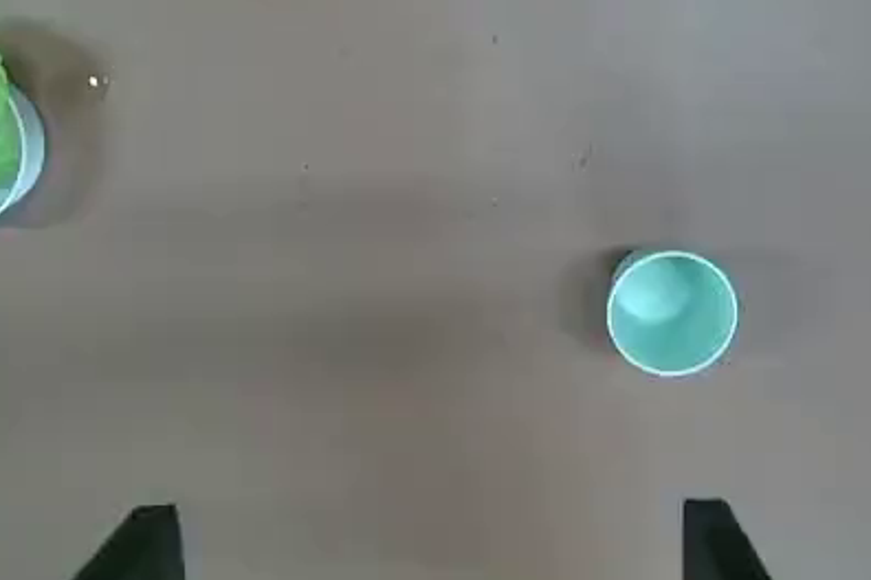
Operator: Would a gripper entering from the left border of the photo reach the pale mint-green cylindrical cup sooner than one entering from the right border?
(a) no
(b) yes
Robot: (a)
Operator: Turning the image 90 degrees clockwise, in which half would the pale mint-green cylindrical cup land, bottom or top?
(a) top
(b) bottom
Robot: (b)
